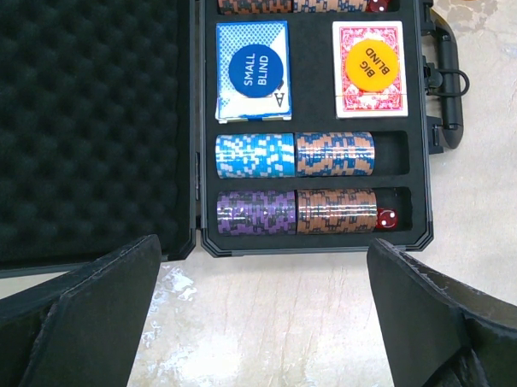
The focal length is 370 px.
To pick up the blue disc located at (255, 64), how wide is it across? My estimate is 49 millimeters.
What's the depth to the red die located at (386, 214)? The depth is 338 millimeters.
How far from the camera would you say the blue disc located at (255, 64) is? 329 millimeters from the camera.
How wide is the yellow disc located at (371, 61) where the fingers would close on it? The yellow disc located at (371, 61): about 48 millimeters.
I'd like to know the distance between the yellow disc located at (371, 61) and the blue disc located at (255, 64). It comes to 105 millimeters.
